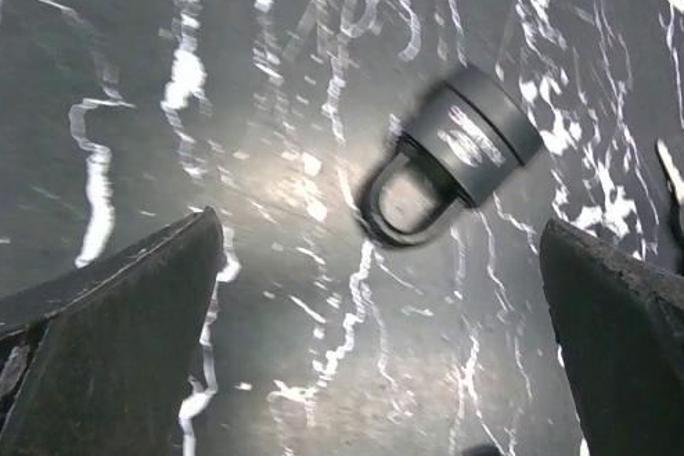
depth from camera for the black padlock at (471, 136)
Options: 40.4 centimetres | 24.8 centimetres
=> 24.8 centimetres
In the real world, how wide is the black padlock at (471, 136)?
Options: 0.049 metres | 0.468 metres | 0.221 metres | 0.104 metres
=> 0.049 metres
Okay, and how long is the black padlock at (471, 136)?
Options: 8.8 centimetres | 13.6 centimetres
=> 8.8 centimetres
